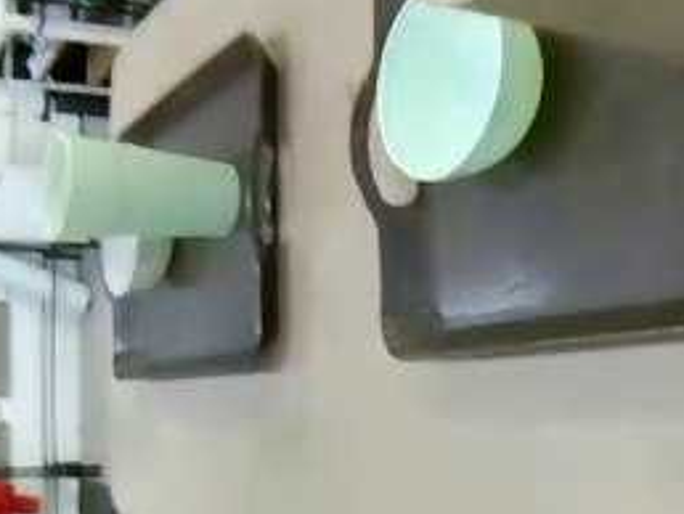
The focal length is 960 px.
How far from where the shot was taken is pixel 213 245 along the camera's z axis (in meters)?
0.874

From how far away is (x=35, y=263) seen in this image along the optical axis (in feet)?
14.359

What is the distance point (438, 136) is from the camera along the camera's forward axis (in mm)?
525

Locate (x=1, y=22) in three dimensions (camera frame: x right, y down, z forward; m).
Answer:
(-1.139, -0.813, 3.053)

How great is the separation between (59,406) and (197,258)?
372.7cm

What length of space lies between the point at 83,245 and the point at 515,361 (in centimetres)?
418.2

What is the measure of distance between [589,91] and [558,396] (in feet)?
0.527

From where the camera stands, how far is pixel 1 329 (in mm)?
4274

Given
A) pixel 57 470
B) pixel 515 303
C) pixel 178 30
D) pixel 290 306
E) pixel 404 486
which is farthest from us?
pixel 57 470

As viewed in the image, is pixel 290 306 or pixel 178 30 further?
pixel 178 30

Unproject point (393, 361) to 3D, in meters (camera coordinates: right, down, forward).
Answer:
(0.033, 0.068, 0.623)

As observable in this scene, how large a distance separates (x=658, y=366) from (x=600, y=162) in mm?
108

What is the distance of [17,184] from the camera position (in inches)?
168.09

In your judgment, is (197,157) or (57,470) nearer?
(197,157)

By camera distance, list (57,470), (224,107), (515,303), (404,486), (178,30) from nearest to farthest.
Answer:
1. (515,303)
2. (404,486)
3. (224,107)
4. (178,30)
5. (57,470)

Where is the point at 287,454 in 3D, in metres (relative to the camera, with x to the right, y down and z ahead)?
(-0.044, 0.154, 0.741)

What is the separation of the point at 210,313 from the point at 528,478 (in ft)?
1.436

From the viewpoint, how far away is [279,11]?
79.4 centimetres

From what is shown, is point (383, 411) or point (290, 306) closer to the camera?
point (383, 411)

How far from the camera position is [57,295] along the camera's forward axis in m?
4.418

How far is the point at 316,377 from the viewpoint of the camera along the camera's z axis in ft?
2.322

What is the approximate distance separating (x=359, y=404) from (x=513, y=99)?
0.266 metres

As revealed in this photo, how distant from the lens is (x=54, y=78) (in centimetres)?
351.6
